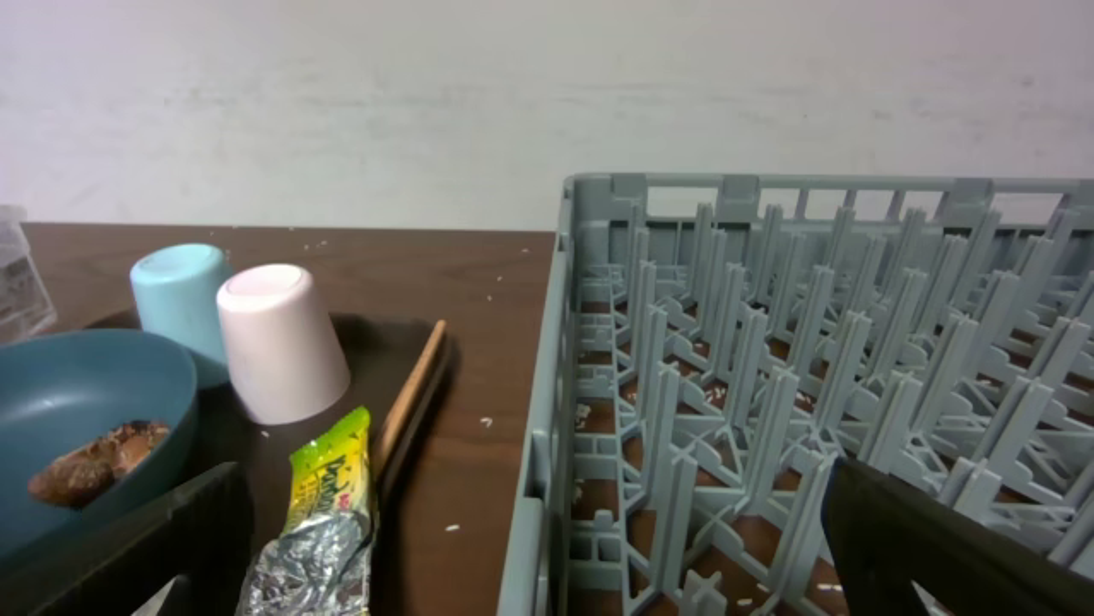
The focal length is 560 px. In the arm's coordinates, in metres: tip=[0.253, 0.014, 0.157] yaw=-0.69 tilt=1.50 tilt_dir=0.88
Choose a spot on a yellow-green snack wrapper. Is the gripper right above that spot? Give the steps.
Yellow-green snack wrapper: at (325, 476)
Where the gripper would land: below the picture
Offset right in the picture ≈ -0.117 m
Offset up in the picture ≈ 0.138 m
Picture right, in the arm's axes = (cos(yaw), sin(yaw)) = (cos(-0.69), sin(-0.69)) = (0.771, -0.637)
Picture up, in the arm's axes = (-sin(yaw), cos(yaw)) = (0.637, 0.771)
Move = offset right × picture right + offset up × picture up = -0.117 × (0.771, -0.637) + 0.138 × (0.637, 0.771) = (-0.002, 0.181) m
New position = tip + move = (0.253, 0.014) + (-0.002, 0.181) = (0.251, 0.195) m
Length of the move = √((-0.002)² + 0.181²) = 0.181 m
Lined up (within 0.02 m)? 0.181 ≥ 0.02, so no
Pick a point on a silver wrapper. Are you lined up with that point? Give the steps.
Silver wrapper: at (306, 565)
Where the gripper would land: below the picture
Offset right in the picture ≈ -0.109 m
Offset up in the picture ≈ 0.088 m
Picture right, in the arm's axes = (cos(yaw), sin(yaw)) = (cos(-0.69), sin(-0.69)) = (0.771, -0.637)
Picture up, in the arm's axes = (-sin(yaw), cos(yaw)) = (0.637, 0.771)
Move = offset right × picture right + offset up × picture up = -0.109 × (0.771, -0.637) + 0.088 × (0.637, 0.771) = (-0.028, 0.137) m
New position = tip + move = (0.253, 0.014) + (-0.028, 0.137) = (0.225, 0.151) m
Length of the move = √((-0.028)² + 0.137²) = 0.140 m
Lined up (within 0.02 m)? 0.140 ≥ 0.02, so no
